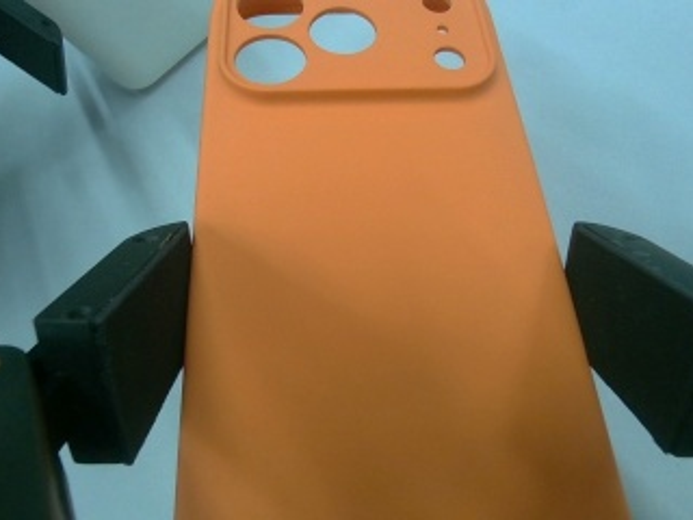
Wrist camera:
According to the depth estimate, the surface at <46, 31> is 16.4cm from the camera.
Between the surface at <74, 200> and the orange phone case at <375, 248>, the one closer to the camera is the orange phone case at <375, 248>.
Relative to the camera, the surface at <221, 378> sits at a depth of 8.2cm.
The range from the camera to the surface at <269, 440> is 7.9cm.
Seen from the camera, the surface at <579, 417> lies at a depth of 8.2cm.
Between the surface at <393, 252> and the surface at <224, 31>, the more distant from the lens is the surface at <224, 31>.
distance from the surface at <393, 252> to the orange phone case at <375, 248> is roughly 0.3cm
